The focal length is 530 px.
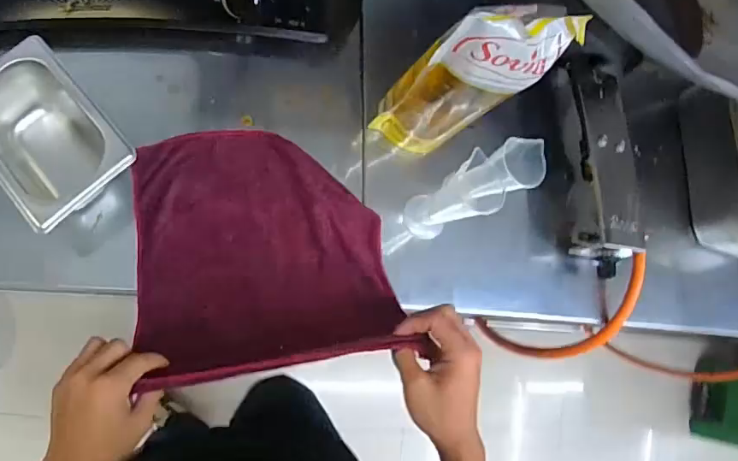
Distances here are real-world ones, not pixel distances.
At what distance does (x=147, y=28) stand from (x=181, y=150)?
0.152m

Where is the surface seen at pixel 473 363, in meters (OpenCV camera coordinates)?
(0.092, 0.110, 0.436)

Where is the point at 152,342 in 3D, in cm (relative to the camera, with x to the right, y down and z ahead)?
(-20.6, 10.5, 46.4)

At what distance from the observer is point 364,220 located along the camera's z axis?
55.3 centimetres

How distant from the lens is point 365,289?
1.776ft

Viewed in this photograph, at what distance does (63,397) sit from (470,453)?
0.337 meters

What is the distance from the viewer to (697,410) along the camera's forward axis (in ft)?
5.651

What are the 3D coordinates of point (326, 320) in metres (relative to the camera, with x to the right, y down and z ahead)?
(-0.042, 0.091, 0.523)

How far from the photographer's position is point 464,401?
420 millimetres

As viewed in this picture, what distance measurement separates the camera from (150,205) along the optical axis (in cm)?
49.0

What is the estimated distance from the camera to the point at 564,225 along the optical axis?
0.688 meters

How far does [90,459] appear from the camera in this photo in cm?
31.4

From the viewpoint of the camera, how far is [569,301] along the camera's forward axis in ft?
2.148

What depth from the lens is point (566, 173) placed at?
696 mm
